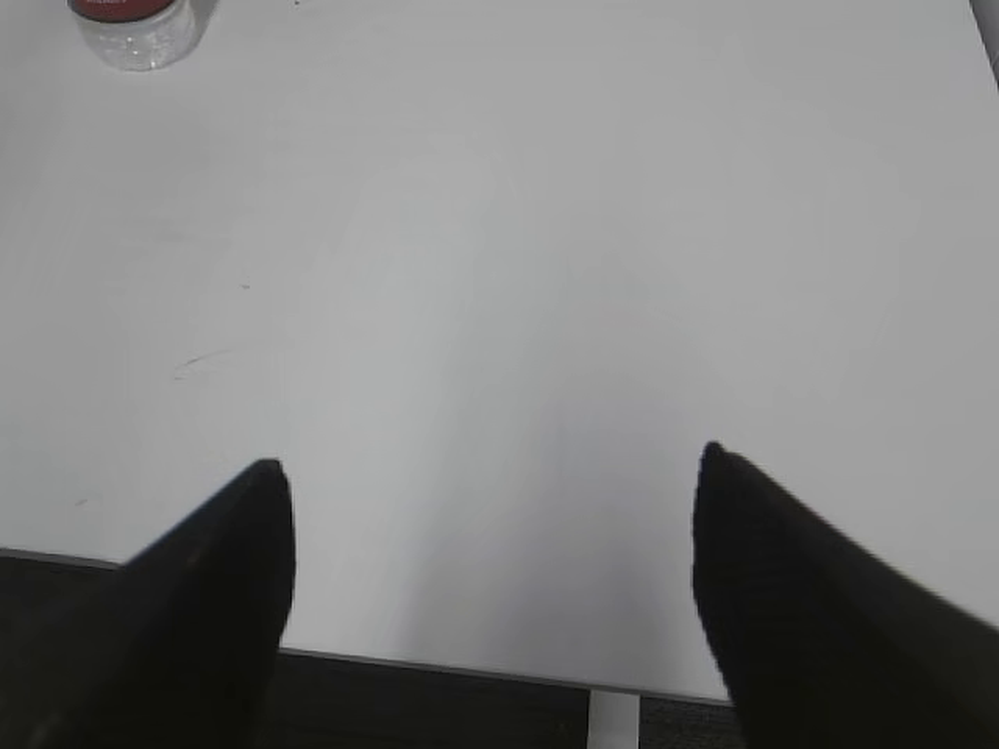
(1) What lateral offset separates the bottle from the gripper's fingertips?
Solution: 19.5cm to the left
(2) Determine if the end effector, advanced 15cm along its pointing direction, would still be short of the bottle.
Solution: yes
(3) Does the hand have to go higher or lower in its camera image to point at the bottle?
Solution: up
